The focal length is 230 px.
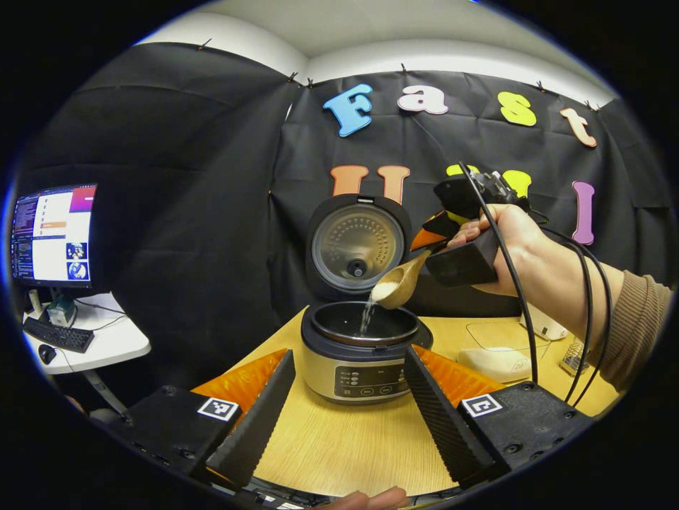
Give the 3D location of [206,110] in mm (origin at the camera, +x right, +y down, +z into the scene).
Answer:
(-529, -632, 575)

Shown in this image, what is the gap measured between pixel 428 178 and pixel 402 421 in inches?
31.05

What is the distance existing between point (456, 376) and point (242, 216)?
884 mm

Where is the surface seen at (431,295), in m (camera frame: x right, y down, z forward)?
(0.323, 0.161, 0.736)

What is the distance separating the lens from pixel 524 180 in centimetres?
53.9

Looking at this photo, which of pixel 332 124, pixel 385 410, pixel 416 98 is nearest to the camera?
pixel 385 410

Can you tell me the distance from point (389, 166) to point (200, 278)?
0.832 metres

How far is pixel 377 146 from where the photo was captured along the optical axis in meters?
0.779

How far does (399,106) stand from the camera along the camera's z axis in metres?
0.723

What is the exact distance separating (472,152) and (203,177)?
0.975 meters

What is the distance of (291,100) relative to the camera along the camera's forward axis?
0.894m

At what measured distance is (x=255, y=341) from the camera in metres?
0.881

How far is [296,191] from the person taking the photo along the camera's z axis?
85.8cm

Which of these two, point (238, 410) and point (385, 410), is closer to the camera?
point (238, 410)

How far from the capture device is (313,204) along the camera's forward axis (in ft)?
2.753

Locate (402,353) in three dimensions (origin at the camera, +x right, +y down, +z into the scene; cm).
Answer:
(7.9, 14.2, 25.1)

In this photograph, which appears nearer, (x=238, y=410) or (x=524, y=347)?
(x=238, y=410)

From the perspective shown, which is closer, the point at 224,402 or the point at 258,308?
the point at 224,402

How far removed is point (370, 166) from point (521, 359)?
32.34 inches

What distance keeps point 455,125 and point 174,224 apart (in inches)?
43.17

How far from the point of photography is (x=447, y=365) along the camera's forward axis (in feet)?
0.343

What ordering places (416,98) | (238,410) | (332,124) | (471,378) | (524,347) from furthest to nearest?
(332,124) → (416,98) → (524,347) → (471,378) → (238,410)

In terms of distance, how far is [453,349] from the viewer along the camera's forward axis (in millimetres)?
475
